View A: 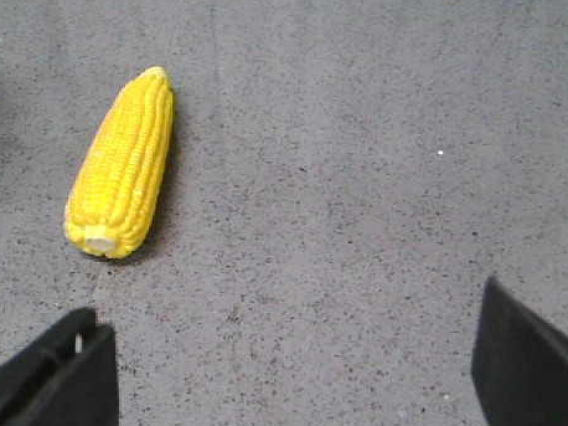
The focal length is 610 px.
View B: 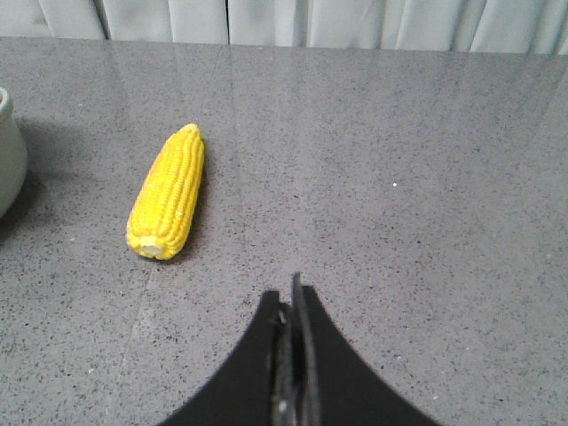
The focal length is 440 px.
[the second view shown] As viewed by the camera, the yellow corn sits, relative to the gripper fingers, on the left.
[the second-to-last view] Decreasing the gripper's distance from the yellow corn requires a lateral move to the left.
